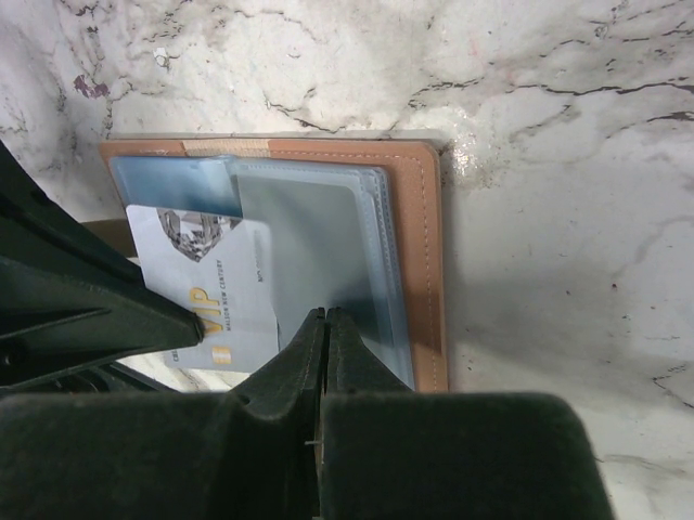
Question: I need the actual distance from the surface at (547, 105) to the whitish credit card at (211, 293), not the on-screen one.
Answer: ~5.3 in

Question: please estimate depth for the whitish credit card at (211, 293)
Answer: ~6.8 in

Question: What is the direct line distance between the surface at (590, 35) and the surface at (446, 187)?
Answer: ~1.9 in

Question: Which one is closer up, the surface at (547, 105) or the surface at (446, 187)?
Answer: The surface at (547, 105)

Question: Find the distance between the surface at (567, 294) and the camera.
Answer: ~4.5 in

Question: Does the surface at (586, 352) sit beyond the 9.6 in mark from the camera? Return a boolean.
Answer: False

